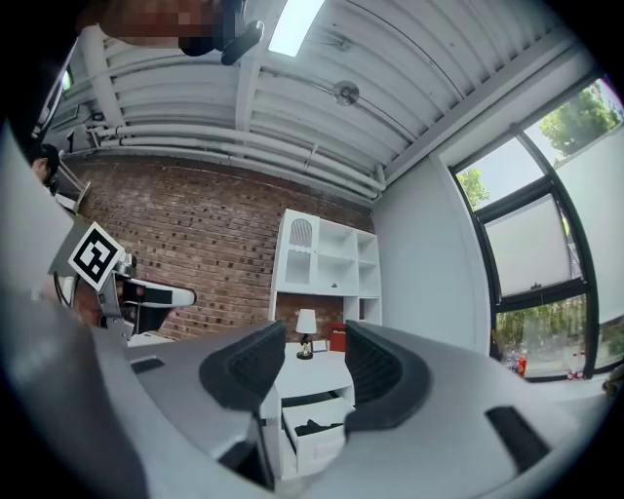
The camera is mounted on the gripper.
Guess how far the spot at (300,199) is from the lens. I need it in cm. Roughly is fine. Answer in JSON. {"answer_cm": 170}
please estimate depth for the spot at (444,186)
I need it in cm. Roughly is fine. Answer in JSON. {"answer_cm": 113}
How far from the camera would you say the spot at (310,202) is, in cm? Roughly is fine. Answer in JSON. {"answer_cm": 174}
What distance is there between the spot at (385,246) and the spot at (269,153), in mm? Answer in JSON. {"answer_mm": 1735}
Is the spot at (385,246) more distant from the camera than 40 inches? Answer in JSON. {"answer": true}
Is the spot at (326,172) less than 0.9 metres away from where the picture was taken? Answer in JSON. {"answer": false}
